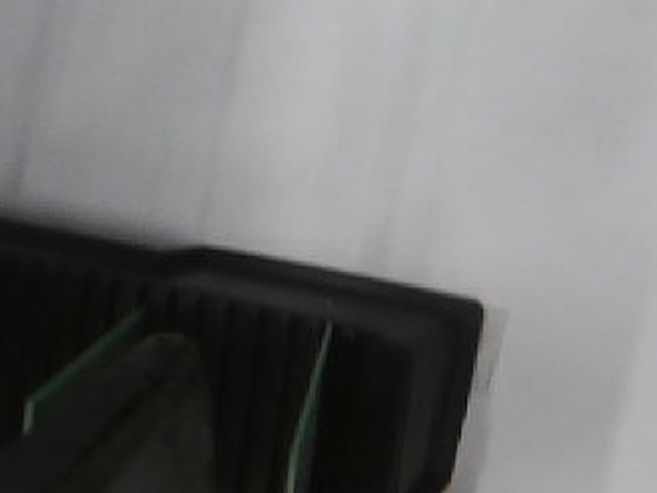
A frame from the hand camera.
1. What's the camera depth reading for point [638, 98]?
10.1 inches
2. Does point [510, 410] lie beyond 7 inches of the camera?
Yes
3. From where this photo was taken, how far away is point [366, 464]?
10.2 inches
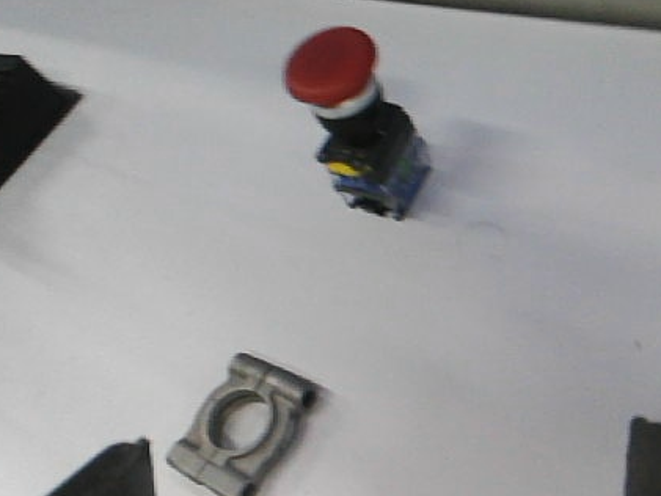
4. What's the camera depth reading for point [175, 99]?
17.9 inches
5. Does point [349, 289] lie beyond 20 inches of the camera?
No
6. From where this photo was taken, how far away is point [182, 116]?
17.4 inches
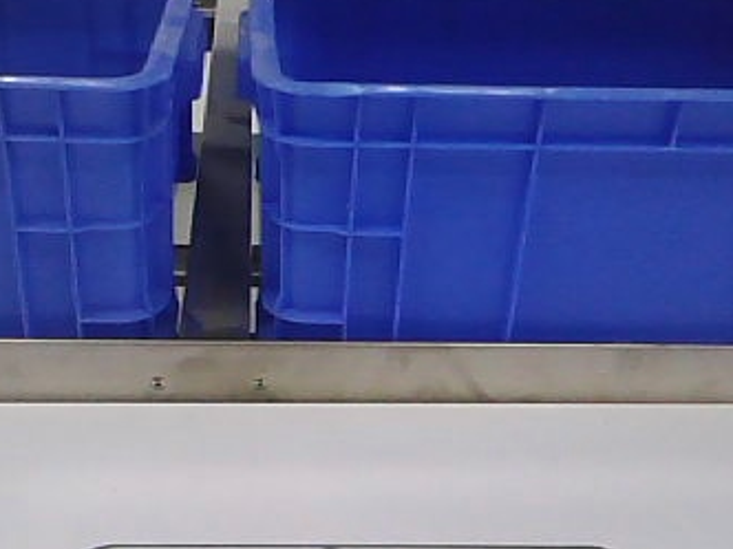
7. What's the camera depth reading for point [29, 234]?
22.2 inches
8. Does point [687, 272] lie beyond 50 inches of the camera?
No
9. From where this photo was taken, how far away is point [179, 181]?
31.7 inches
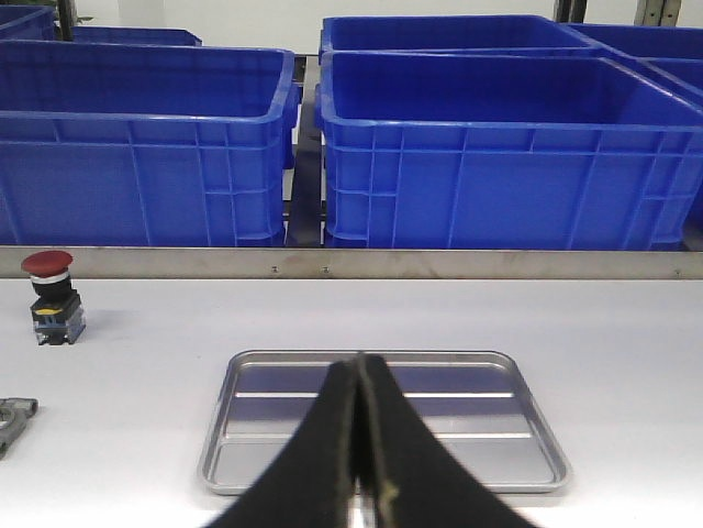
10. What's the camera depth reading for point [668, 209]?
23.4 inches
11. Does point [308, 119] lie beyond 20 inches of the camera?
Yes
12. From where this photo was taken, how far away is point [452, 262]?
24.1 inches
